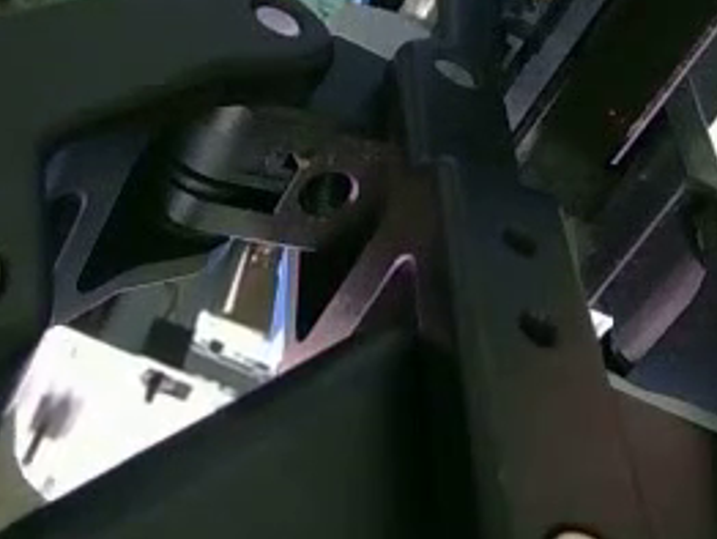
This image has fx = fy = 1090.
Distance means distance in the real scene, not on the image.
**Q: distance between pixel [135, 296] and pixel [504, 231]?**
13.0 inches.

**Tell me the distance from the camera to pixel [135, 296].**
16.2 inches.

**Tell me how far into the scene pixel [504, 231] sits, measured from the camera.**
3.7 inches.

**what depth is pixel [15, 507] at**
2.9 inches.

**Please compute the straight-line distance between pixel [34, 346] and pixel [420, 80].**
2.3 inches.

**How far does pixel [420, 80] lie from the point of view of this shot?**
4.6 inches.

